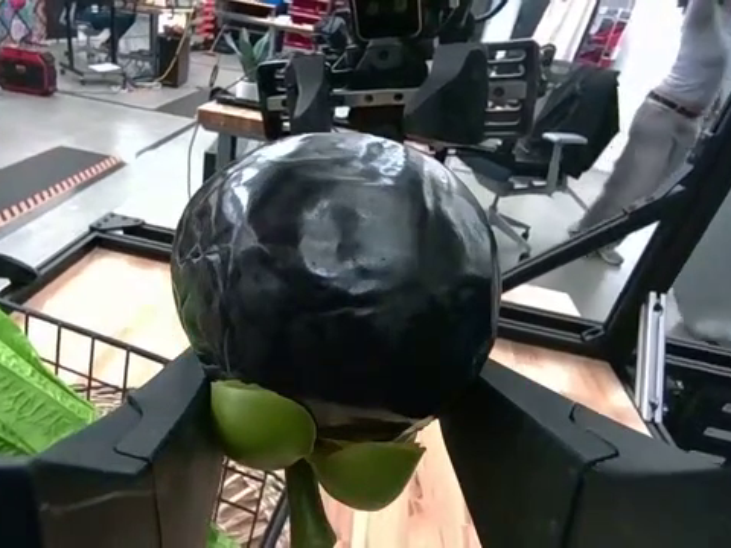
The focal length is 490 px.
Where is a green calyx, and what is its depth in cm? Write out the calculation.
Pixel: (262, 426)
Opposite edges: (210, 409), (313, 450)
Apparent size = √((313 − 210)² + (450 − 409)²) = 111 px
Real size ≈ 1.9 cm
Depth = focal length × real size / apparent size = 490 × 1.9 / 111 = 8.4 cm
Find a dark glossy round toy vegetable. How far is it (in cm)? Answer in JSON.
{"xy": [331, 261], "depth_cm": 7.9}
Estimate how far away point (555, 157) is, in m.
2.680
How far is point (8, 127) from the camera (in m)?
3.962
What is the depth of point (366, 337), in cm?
7.9
